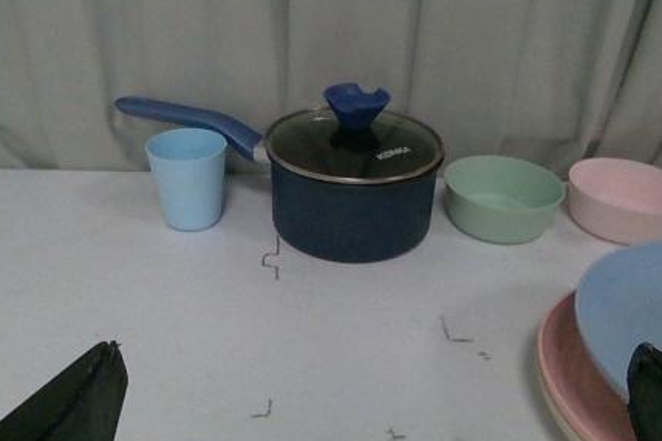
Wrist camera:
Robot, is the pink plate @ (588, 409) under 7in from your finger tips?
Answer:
No.
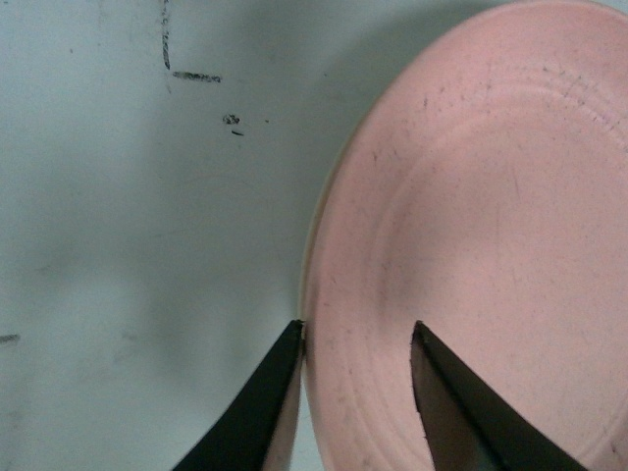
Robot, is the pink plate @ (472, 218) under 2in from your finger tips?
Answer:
No.
